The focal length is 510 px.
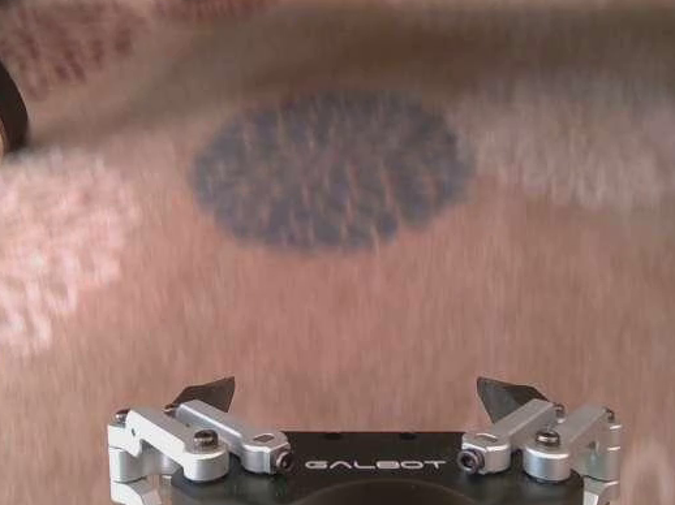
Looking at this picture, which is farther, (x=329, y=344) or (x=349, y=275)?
(x=349, y=275)

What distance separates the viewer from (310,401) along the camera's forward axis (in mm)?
383

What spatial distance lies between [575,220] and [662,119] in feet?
0.772

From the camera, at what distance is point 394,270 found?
47.0 cm

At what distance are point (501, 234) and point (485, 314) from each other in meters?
0.103

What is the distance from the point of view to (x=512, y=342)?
0.408 metres

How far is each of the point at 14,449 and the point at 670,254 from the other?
22.57 inches

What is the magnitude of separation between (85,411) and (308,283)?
20.9 cm

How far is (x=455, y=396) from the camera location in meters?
0.379

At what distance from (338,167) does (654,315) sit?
0.344 metres

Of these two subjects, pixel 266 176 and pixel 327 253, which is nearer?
pixel 327 253

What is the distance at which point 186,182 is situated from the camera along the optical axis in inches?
23.22

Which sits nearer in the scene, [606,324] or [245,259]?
[606,324]

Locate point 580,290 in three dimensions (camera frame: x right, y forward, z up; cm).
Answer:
(21.2, 44.3, -3.4)

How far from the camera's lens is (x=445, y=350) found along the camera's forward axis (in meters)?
0.406

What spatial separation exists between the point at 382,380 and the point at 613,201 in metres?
0.322

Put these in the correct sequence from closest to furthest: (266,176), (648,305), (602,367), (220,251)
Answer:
1. (602,367)
2. (648,305)
3. (220,251)
4. (266,176)

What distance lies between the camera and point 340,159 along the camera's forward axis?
23.53 inches

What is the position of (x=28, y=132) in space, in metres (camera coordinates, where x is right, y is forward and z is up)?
(-0.422, 0.690, 0.164)

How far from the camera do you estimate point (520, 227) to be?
0.505 meters

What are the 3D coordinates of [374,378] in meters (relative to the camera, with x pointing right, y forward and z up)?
(0.029, 0.394, -0.098)

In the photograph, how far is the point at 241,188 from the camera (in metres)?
0.574

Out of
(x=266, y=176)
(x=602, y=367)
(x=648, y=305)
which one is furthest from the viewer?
(x=266, y=176)
